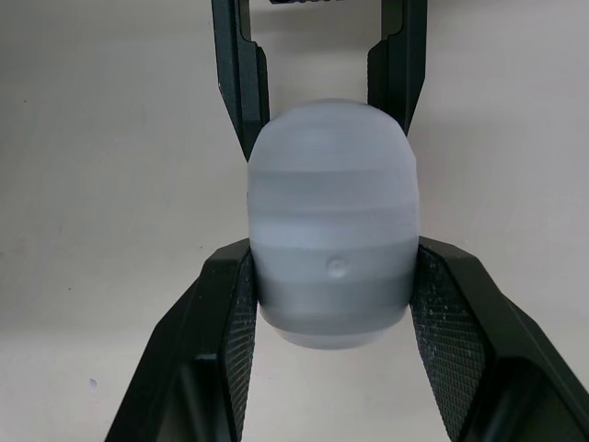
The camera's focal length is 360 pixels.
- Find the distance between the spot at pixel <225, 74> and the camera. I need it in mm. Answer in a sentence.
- The depth of the spot at pixel <225, 74> is 110 mm.
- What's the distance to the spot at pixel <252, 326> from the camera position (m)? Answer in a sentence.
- The camera sees the spot at pixel <252, 326> at a depth of 0.087 m.
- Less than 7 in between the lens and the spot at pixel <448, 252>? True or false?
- true
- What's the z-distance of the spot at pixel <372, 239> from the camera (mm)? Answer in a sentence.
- The range from the camera to the spot at pixel <372, 239> is 77 mm.
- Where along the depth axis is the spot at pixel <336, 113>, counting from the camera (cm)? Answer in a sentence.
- In this image, the depth of the spot at pixel <336, 113> is roughly 8.2 cm.
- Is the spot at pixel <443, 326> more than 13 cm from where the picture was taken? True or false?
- false
